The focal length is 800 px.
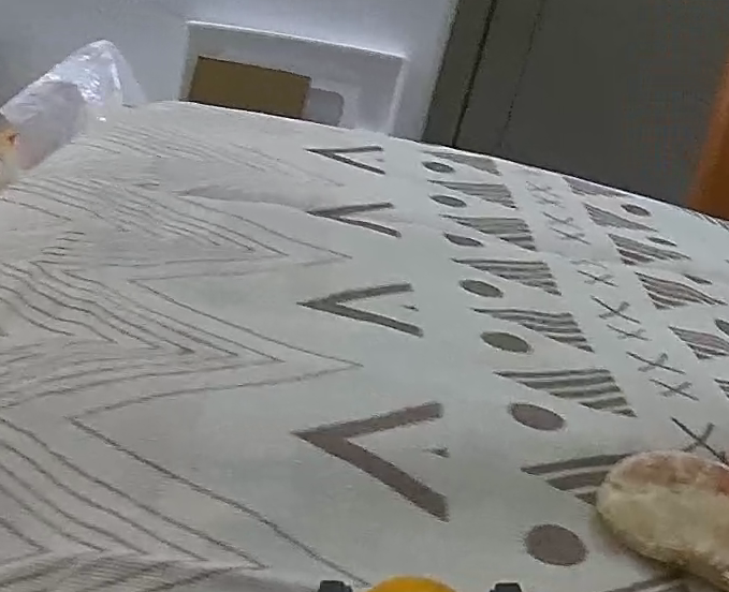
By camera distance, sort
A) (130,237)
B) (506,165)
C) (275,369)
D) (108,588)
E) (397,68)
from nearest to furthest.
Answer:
(108,588)
(275,369)
(130,237)
(506,165)
(397,68)

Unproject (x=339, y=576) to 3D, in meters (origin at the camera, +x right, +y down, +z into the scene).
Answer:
(-0.007, 0.067, 0.185)

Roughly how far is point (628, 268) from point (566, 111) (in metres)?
1.379

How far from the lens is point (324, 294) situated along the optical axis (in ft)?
0.988

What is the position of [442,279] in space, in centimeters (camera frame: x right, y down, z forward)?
(3.2, -0.7, 33.1)

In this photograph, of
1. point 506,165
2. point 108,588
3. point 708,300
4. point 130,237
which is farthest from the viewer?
point 506,165

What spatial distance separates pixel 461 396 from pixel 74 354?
0.123 meters

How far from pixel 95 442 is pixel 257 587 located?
6.3 centimetres

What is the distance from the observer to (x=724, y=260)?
1.409ft

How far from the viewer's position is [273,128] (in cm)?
46.6

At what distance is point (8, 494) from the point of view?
0.183 metres

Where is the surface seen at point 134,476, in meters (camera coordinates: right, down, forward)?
(-0.060, 0.045, 0.197)

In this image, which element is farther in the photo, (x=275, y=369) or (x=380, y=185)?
(x=380, y=185)

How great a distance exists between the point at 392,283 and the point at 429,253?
0.040m

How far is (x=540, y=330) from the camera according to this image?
1.018 ft

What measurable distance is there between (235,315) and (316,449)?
0.076m

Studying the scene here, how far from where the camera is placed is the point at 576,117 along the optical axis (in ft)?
5.492

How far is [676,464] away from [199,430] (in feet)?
0.464

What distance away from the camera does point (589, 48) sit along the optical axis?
5.261 feet

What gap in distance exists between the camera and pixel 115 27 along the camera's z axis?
1602 mm

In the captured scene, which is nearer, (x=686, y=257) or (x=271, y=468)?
(x=271, y=468)

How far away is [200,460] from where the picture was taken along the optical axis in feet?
0.677

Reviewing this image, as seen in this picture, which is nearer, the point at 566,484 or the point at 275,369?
the point at 566,484
